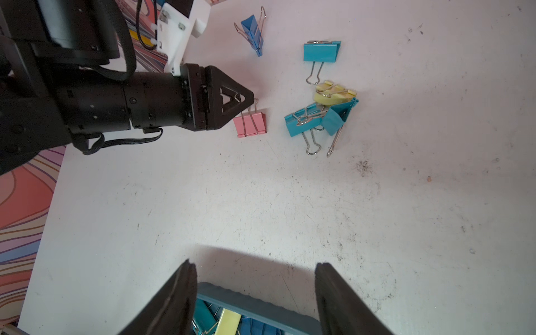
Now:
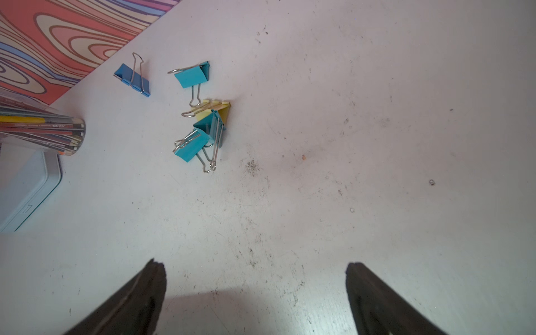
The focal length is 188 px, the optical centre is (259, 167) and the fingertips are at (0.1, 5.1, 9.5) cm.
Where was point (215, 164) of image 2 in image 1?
[321, 150]
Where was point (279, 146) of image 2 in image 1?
[402, 158]
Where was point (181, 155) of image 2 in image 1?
[290, 128]
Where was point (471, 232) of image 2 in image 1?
out of view
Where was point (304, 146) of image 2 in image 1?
[433, 168]
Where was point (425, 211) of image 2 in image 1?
out of view
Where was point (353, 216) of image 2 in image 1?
[472, 258]
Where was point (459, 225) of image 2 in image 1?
out of view
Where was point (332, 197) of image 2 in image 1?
[452, 230]
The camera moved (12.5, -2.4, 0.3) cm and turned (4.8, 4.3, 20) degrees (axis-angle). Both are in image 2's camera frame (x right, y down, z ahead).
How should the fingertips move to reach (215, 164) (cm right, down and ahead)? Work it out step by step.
Match in image 1: (321, 150)
Lens distortion: small
Corrected for the turn = (321, 150) rotated by (-4.8, -4.3, -20) degrees = (299, 148)
Parallax in x = 299 - 215 = 84 px
Pixels from centre = 299 - 259 = 40 px
Depth = (focal length * move right - pixels from centre * move ahead) / parallax = (188 * 12.5 - 40 * 0.3) / 84 = (2350 - 12) / 84 = 2338 / 84 = 27.8 cm
Right of the camera = (x - centre x) * depth / focal length = (215 - 259) * 27.8 / 188 = -6.5 cm
Down from the camera = (y - centre y) * depth / focal length = (164 - 167) * 27.8 / 188 = -0.4 cm
Offset = (right, down, depth) - fingertips = (-6.5, -0.4, 27.8) - (0.1, 5.1, 9.5) = (-6.6, -5.5, 18.3) cm
Between the fingers? no
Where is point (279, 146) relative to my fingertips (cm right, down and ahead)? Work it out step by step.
Match in image 1: (402, 158)
Lens distortion: small
Corrected for the turn = (402, 158) rotated by (-4.8, -4.3, -20) degrees = (372, 130)
Parallax in x = 372 - 279 = 93 px
Pixels from centre = 372 - 259 = 113 px
Depth = (focal length * move right - pixels from centre * move ahead) / parallax = (188 * 12.5 - 113 * 0.3) / 93 = (2350 - 33.9) / 93 = 2316.1 / 93 = 24.9 cm
Right of the camera ~ 2.6 cm
Down from the camera ~ -2.6 cm
Offset = (right, down, depth) - fingertips = (2.6, -2.6, 24.9) - (0.1, 5.1, 9.5) = (2.5, -7.7, 15.4) cm
Between the fingers? no
